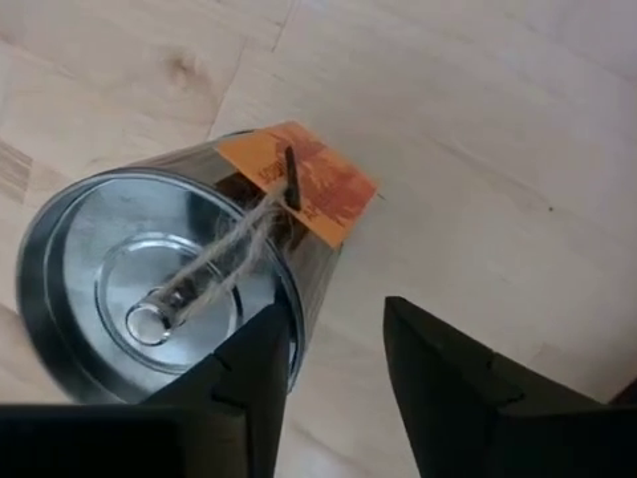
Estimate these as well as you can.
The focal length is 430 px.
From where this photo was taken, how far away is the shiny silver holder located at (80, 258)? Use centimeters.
Along the camera's viewing axis, the shiny silver holder located at (80, 258) is 10.8 cm out.
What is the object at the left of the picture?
A shiny metal cup or tin
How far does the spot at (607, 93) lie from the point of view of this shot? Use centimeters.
From where the picture was taken, the spot at (607, 93) is about 14.8 cm away.
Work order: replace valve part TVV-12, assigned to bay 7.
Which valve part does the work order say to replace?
The work order says to replace valve part TVV-12.
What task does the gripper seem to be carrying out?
Grasping or releasing a metal container
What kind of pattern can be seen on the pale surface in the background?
Wood grain with a knot
